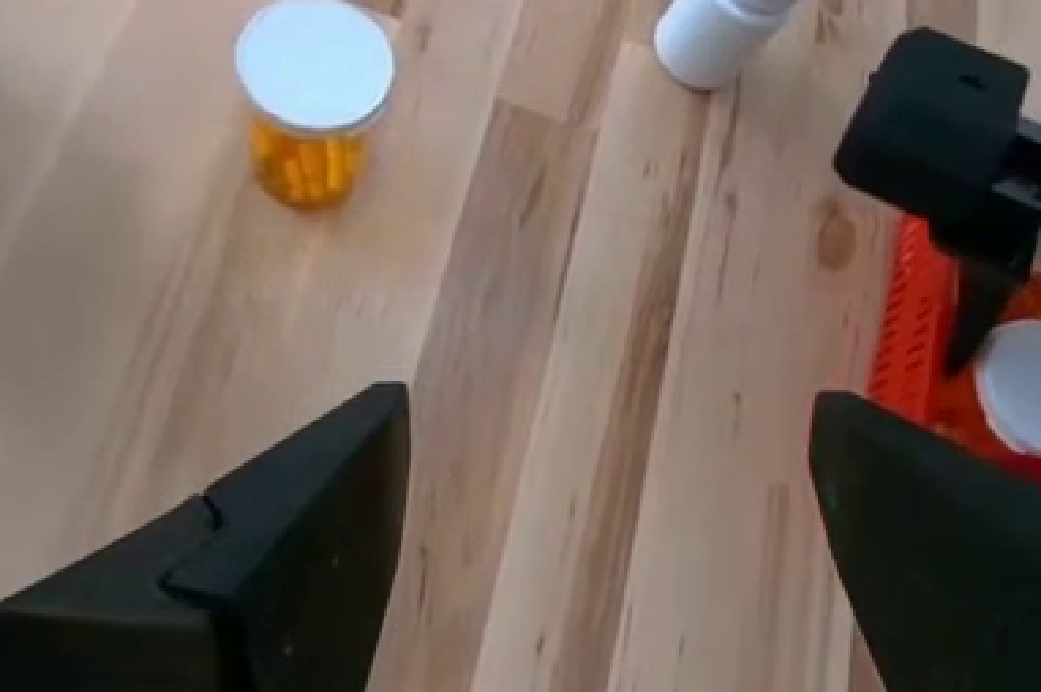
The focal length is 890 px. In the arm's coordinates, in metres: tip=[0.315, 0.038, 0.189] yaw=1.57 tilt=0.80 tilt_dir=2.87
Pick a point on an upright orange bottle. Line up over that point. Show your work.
Upright orange bottle: pixel (314, 91)
Going straight down, the gripper lands at: (419, 579)
Error right in the picture ~ -0.047 m
Error up in the picture ~ 0.126 m
Picture right, in the arm's axes = (cos(yaw), sin(yaw)) = (cos(1.57), sin(1.57)) = (0.001, 1.000)
Picture up, in the arm's axes = (-sin(yaw), cos(yaw)) = (-1.000, 0.001)
Move = error right * picture right + error up * picture up = -0.047 * (0.001, 1.000) + 0.126 * (-1.000, 0.001) = (-0.126, -0.047) m
New position = tip + move = (0.315, 0.038) + (-0.126, -0.047) = (0.189, -0.009) m
Distance to move = sqrt((-0.126)**2 + (-0.047)**2) = 0.134 m
Already lined up (within 0.02 m)? 0.134 >= 0.02, so no
